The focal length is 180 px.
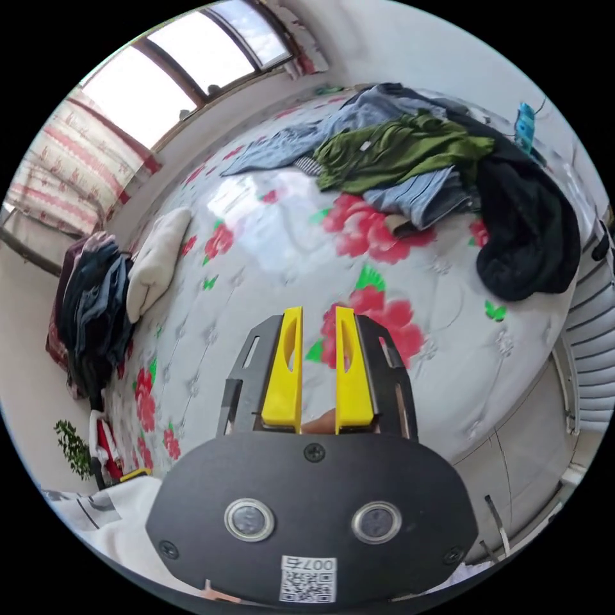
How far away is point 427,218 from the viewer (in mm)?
222
